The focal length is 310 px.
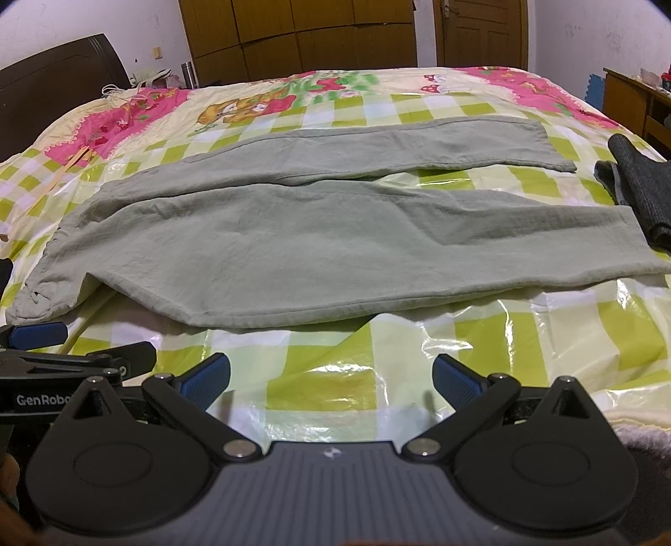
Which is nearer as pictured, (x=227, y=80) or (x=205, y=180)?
(x=205, y=180)

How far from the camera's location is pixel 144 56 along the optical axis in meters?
1.319

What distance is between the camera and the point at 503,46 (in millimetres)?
1911

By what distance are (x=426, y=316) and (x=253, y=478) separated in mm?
160

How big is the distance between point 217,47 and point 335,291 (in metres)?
2.517

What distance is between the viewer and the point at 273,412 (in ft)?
0.508

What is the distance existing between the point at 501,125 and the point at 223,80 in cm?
233.0

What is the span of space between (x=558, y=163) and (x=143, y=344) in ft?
1.575

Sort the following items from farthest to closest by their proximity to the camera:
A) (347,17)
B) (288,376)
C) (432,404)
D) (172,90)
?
(347,17) → (172,90) → (288,376) → (432,404)

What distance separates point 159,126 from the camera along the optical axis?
0.767 meters

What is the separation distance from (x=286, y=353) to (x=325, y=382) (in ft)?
0.119

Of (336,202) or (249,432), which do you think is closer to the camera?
(249,432)

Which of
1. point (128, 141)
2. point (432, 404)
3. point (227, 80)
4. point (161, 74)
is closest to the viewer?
point (432, 404)

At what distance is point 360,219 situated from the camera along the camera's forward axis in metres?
0.279

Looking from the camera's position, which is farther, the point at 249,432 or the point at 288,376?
the point at 288,376

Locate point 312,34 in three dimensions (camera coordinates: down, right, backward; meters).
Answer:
(-1.742, -0.124, -1.702)

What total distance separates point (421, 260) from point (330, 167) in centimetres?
16.5

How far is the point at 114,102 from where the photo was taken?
862 millimetres

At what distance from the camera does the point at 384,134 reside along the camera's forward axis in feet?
1.306

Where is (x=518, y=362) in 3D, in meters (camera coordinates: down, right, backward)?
(0.046, 0.109, -0.153)

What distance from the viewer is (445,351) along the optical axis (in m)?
0.171

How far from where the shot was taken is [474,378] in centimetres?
9.6

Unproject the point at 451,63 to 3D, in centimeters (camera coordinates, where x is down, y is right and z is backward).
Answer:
(-193.8, 108.3, -213.9)
